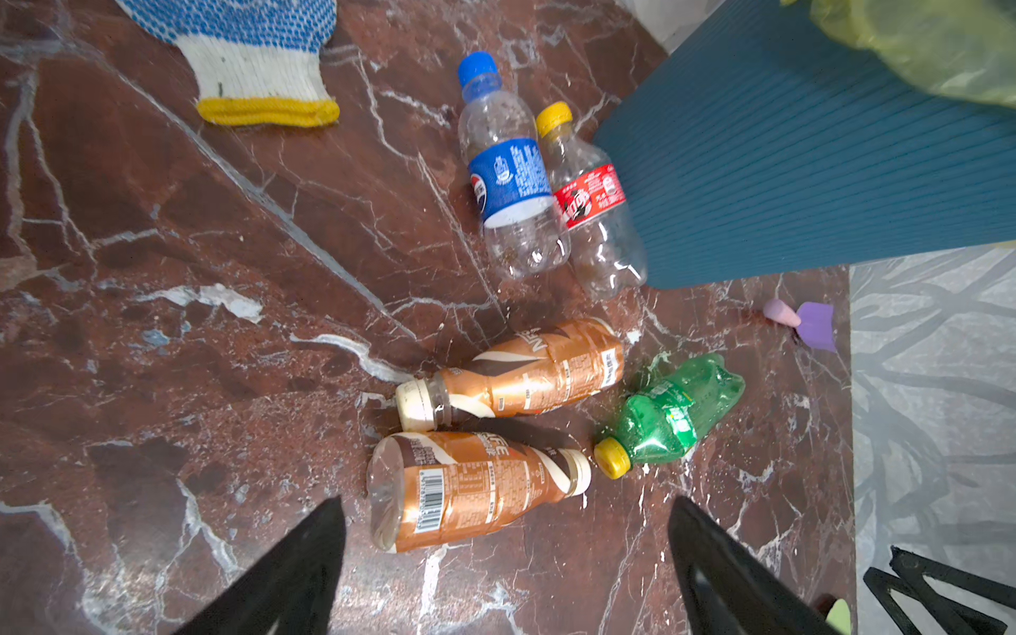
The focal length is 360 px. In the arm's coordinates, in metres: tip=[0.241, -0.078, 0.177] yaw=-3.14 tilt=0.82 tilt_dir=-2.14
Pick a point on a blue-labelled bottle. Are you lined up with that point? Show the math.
Blue-labelled bottle: at (524, 223)
Going straight down, the gripper lands at: (392, 457)
Gap right in the image: about 0.081 m
Gap up in the image: about 0.142 m
Image right, in the arm's axes = (cos(yaw), sin(yaw)) = (cos(-3.14), sin(-3.14)) = (-1.000, -0.002)
Image up, in the arm's axes = (-sin(yaw), cos(yaw)) = (0.002, -1.000)
Move = gap right * image right + gap up * image up = 0.081 * (-1.000, -0.002) + 0.142 * (0.002, -1.000) = (-0.081, -0.142) m
Goal = tip + move = (0.241, -0.078) + (-0.081, -0.142) = (0.160, -0.220) m
Distance to move = sqrt((-0.081)^2 + (-0.142)^2) = 0.163 m
Lined up (within 0.02 m)? 0.163 >= 0.02, so no
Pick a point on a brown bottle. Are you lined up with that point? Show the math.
Brown bottle: at (541, 371)
Going straight down, the gripper lands at: (392, 457)
Gap right in the image: about 0.095 m
Gap up in the image: about 0.045 m
Image right, in the arm's axes = (cos(yaw), sin(yaw)) = (cos(-3.14), sin(-3.14)) = (-1.000, -0.002)
Image up, in the arm's axes = (-sin(yaw), cos(yaw)) = (0.002, -1.000)
Move = gap right * image right + gap up * image up = 0.095 * (-1.000, -0.002) + 0.045 * (0.002, -1.000) = (-0.095, -0.045) m
Goal = tip + move = (0.241, -0.078) + (-0.095, -0.045) = (0.146, -0.123) m
Distance to move = sqrt((-0.095)^2 + (-0.045)^2) = 0.105 m
Lined up (within 0.02 m)? 0.105 >= 0.02, so no
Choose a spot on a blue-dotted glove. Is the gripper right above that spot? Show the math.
Blue-dotted glove: at (248, 45)
Going straight down, the gripper lands at: (392, 457)
Gap right in the image: about -0.092 m
Gap up in the image: about 0.229 m
Image right, in the arm's axes = (cos(yaw), sin(yaw)) = (cos(-3.14), sin(-3.14)) = (-1.000, -0.002)
Image up, in the arm's axes = (-sin(yaw), cos(yaw)) = (0.002, -1.000)
Move = gap right * image right + gap up * image up = -0.092 * (-1.000, -0.002) + 0.229 * (0.002, -1.000) = (0.092, -0.229) m
Goal = tip + move = (0.241, -0.078) + (0.092, -0.229) = (0.333, -0.307) m
Distance to move = sqrt(0.092^2 + (-0.229)^2) = 0.247 m
Lined up (within 0.02 m)? 0.247 >= 0.02, so no
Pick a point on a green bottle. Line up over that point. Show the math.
Green bottle: at (672, 413)
Going straight down, the gripper lands at: (392, 457)
Gap right in the image: about 0.239 m
Gap up in the image: about 0.015 m
Image right, in the arm's axes = (cos(yaw), sin(yaw)) = (cos(-3.14), sin(-3.14)) = (-1.000, -0.002)
Image up, in the arm's axes = (-sin(yaw), cos(yaw)) = (0.002, -1.000)
Move = gap right * image right + gap up * image up = 0.239 * (-1.000, -0.002) + 0.015 * (0.002, -1.000) = (-0.239, -0.015) m
Goal = tip + move = (0.241, -0.078) + (-0.239, -0.015) = (0.002, -0.093) m
Distance to move = sqrt((-0.239)^2 + (-0.015)^2) = 0.239 m
Lined up to begin with (within 0.02 m)? 0.239 >= 0.02, so no
